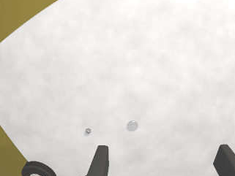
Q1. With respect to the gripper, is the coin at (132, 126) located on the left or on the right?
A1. left

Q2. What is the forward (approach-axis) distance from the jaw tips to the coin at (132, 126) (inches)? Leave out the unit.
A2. 9

